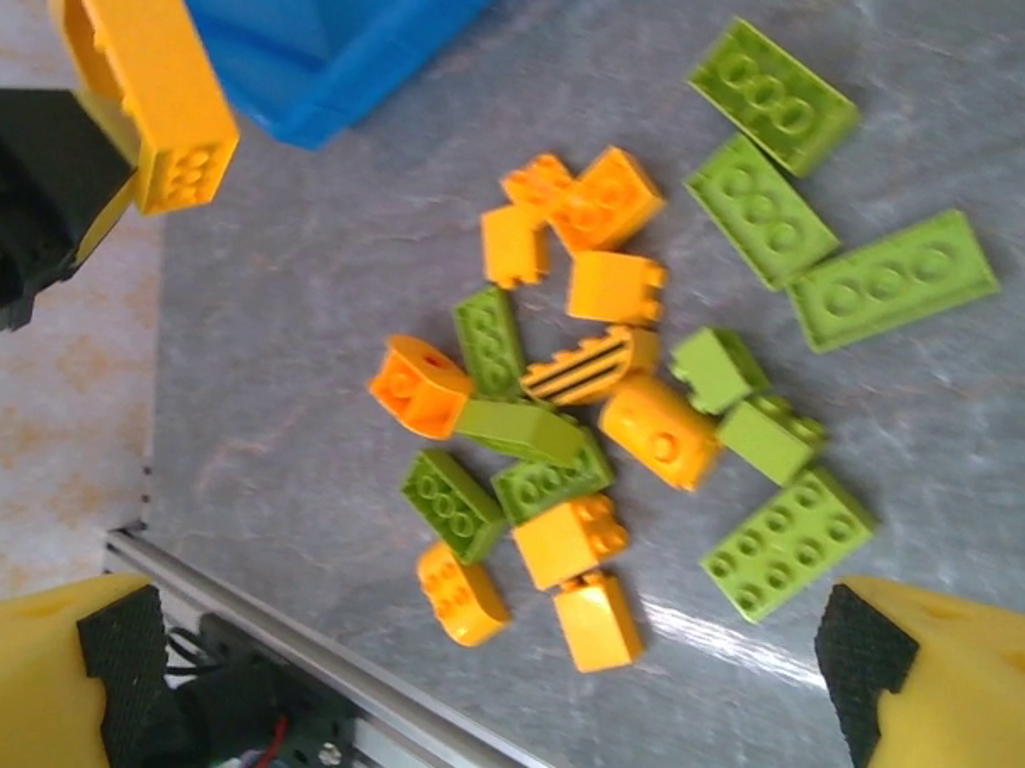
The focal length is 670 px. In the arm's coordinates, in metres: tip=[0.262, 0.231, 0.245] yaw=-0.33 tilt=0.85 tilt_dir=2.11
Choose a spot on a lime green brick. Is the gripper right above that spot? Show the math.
Lime green brick: pixel (811, 525)
Spot straight below the gripper: (857, 465)
Gap right in the image ~ -0.012 m
Gap up in the image ~ -0.023 m
Image right, in the arm's axes = (cos(yaw), sin(yaw)) = (cos(-0.33), sin(-0.33)) = (0.946, -0.324)
Image up, in the arm's axes = (-sin(yaw), cos(yaw)) = (0.324, 0.946)
Move = gap right * image right + gap up * image up = -0.012 * (0.946, -0.324) + (-0.023) * (0.324, 0.946) = (-0.019, -0.018) m
Goal = tip + move = (0.262, 0.231) + (-0.019, -0.018) = (0.243, 0.213) m
Length of the move = sqrt((-0.019)**2 + (-0.018)**2) = 0.026 m
Lined up (within 0.02 m)? 0.026 >= 0.02, so no
